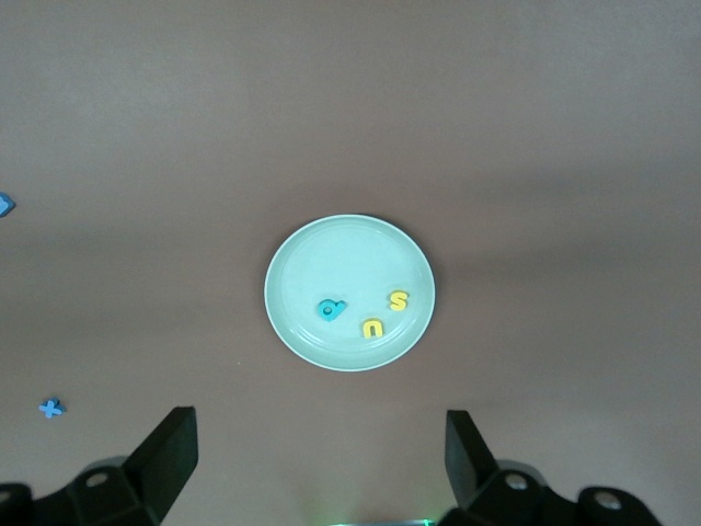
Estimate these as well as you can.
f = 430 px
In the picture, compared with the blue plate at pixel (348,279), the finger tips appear lower.
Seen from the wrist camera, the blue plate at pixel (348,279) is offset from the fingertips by 0.4 inches right.
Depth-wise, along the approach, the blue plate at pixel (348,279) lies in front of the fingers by 13.7 inches.
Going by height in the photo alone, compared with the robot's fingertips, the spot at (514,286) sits higher.
